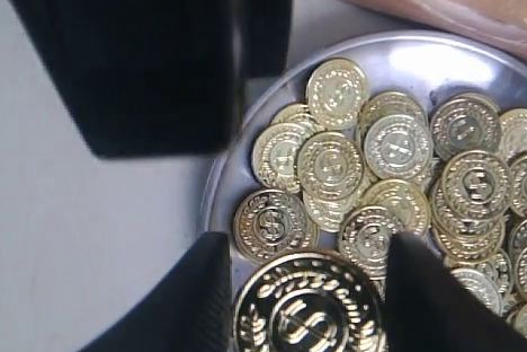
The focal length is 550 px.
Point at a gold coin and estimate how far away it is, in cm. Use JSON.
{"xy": [337, 87], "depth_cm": 27.4}
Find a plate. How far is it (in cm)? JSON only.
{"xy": [435, 67], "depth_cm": 28.3}
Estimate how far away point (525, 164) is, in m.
0.276
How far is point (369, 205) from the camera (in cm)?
26.8
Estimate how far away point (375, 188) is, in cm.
27.1
